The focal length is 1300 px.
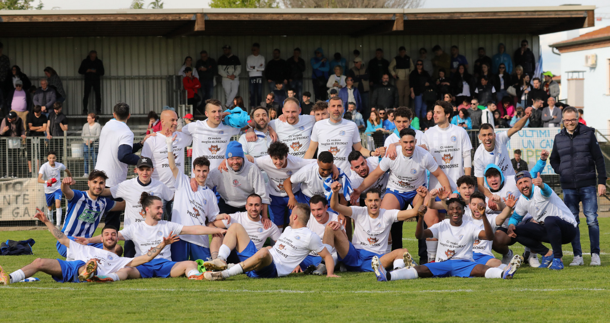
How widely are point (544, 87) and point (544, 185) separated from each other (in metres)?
25.1

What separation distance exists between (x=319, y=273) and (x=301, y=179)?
203 cm

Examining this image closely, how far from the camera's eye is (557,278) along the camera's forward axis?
14.9m

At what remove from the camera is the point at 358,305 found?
1175 cm

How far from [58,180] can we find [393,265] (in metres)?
14.2

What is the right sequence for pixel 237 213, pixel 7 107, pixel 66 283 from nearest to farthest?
1. pixel 66 283
2. pixel 237 213
3. pixel 7 107

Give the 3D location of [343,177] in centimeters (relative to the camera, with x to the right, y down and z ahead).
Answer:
(53, 21, 1777)

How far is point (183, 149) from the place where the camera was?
19719mm

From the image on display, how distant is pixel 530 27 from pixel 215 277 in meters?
29.5

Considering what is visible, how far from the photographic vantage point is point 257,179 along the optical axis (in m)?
17.9

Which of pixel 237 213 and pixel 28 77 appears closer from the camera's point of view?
pixel 237 213

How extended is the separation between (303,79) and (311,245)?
2784cm

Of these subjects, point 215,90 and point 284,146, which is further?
point 215,90

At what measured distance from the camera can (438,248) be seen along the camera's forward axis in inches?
634

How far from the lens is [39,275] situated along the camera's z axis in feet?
54.9

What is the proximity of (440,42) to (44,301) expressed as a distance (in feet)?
107

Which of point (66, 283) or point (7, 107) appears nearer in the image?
point (66, 283)

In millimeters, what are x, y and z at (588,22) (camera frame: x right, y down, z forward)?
(8505, -4169, 39000)

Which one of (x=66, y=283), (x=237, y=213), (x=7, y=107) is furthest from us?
(x=7, y=107)

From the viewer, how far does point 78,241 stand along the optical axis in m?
15.7

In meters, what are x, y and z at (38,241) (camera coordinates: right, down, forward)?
(-5.21, 1.57, 25.36)

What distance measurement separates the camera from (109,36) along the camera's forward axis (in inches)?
1634

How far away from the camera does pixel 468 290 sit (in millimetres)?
13328
